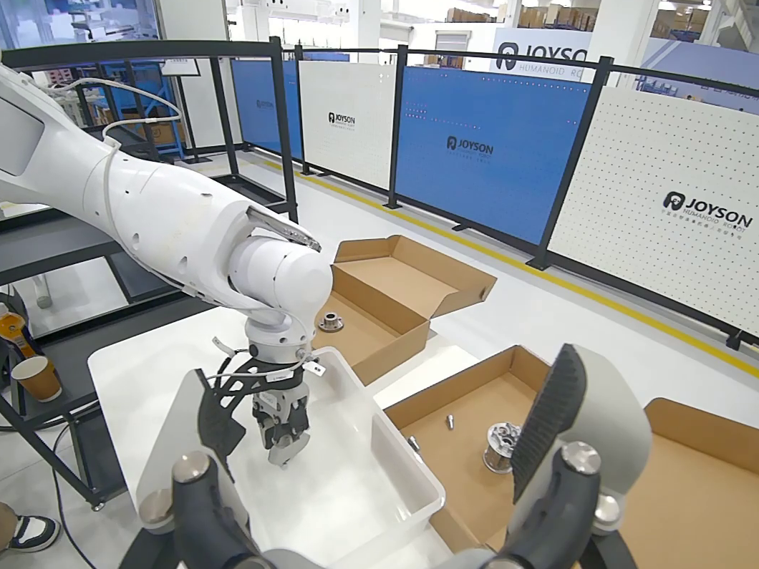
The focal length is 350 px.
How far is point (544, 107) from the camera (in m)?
1.784
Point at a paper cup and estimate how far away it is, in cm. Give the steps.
Location: (39, 378)
Edge pixels: (23, 361), (58, 396)
Apparent span = sqrt((58 - 23)^2 + (396 - 361)^2) = 49 px
Physical span: about 10.7 cm
Distance from the camera = focal length * physical span / apparent span = 350 * 10.7 / 49 = 76.4 cm
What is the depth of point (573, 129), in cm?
172.9
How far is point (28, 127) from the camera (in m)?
0.283
